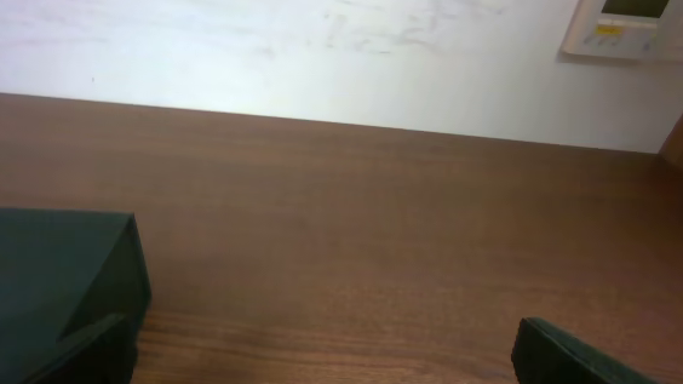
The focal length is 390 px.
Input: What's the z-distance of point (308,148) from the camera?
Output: Depth: 0.538 m.
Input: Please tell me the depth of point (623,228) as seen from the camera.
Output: Close to 0.459 m.
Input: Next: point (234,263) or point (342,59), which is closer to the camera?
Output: Point (234,263) sits closer.
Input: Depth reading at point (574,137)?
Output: The camera is 0.634 m from point (574,137).
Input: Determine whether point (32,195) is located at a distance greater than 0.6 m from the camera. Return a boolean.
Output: false
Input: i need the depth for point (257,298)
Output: 0.311 m, roughly.
